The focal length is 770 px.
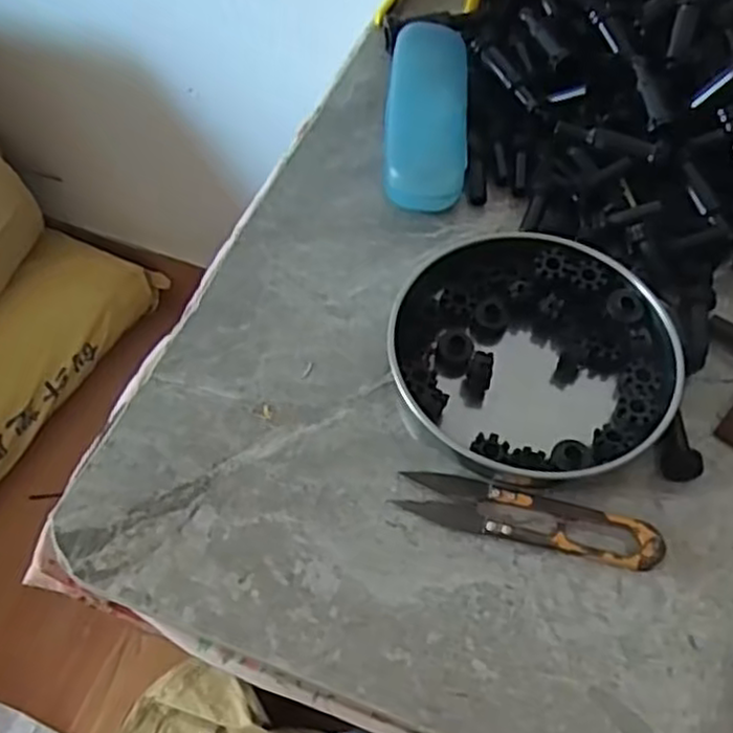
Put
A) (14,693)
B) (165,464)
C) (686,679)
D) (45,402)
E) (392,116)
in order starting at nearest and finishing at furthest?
(686,679), (165,464), (392,116), (14,693), (45,402)

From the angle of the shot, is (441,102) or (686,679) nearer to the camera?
(686,679)

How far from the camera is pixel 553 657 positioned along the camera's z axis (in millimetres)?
322

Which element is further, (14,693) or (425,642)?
(14,693)

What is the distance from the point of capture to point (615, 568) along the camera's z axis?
34.4 centimetres

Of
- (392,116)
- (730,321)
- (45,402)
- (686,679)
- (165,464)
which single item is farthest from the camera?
(45,402)

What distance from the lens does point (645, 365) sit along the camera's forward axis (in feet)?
1.270

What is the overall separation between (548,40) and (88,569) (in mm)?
418

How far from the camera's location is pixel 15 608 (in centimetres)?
108.8

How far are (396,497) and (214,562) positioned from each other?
3.42 inches

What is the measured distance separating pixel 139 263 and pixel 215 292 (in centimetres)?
101.4

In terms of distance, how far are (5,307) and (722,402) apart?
1.052 metres

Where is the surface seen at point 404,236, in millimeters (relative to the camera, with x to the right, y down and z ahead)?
(22, -76, 451)

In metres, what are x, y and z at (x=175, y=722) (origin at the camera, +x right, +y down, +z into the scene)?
(-0.249, 0.464, 1.006)

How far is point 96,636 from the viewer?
1.070 m

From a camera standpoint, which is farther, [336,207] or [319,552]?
[336,207]

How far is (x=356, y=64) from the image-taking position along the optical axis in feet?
1.773

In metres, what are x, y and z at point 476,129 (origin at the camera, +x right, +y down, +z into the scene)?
(0.069, -0.149, 0.483)

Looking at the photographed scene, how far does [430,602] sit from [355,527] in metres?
0.047

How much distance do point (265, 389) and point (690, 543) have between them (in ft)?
0.701

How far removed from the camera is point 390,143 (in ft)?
1.492

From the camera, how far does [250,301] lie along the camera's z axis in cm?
41.8

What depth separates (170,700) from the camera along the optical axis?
1.006m
